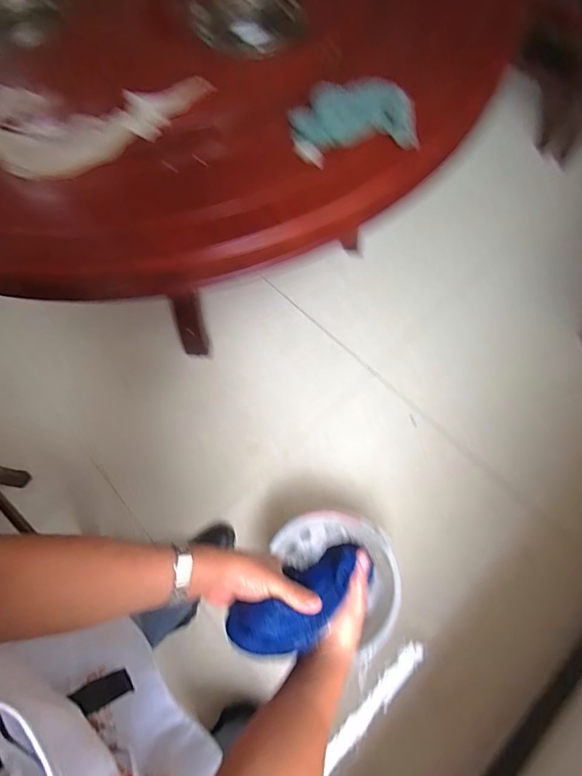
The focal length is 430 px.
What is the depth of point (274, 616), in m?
0.458
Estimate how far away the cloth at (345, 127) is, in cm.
72.4
